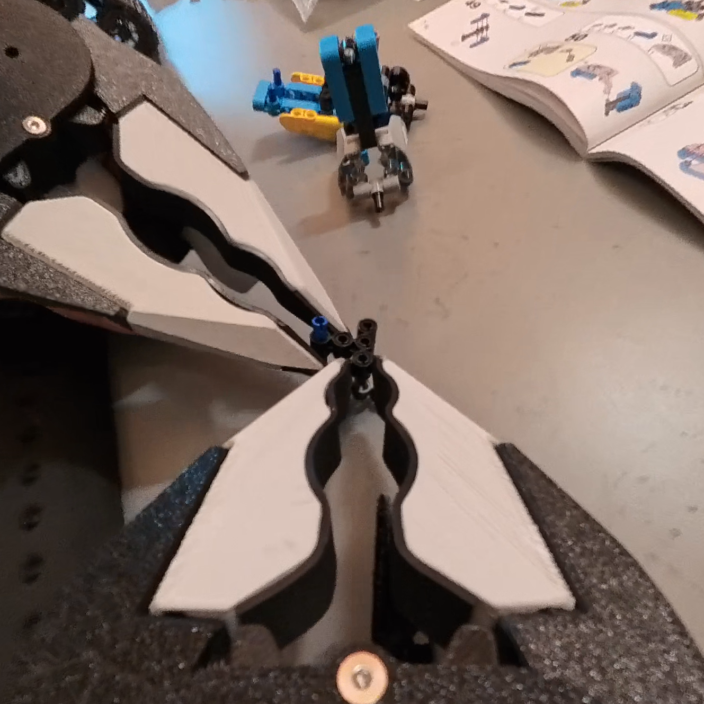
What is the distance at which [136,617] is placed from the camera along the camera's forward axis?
58 mm

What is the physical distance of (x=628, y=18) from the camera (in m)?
0.249

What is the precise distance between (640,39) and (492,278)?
0.149 m

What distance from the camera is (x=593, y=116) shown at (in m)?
0.224

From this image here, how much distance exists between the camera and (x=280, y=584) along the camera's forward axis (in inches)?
2.46

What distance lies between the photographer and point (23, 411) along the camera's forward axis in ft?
0.679

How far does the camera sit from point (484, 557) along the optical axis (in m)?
0.066

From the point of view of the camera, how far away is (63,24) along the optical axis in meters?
0.154

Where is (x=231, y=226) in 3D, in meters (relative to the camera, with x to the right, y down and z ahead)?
(-0.040, -0.040, 0.153)

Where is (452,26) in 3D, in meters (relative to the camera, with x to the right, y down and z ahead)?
(0.069, -0.213, 0.318)

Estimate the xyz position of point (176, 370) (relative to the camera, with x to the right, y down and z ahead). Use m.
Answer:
(-0.089, 0.012, 0.223)

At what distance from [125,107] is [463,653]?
0.181 metres

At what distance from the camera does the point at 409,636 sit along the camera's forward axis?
5.24 inches

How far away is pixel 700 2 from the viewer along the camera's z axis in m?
0.237

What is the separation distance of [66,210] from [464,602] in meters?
0.154
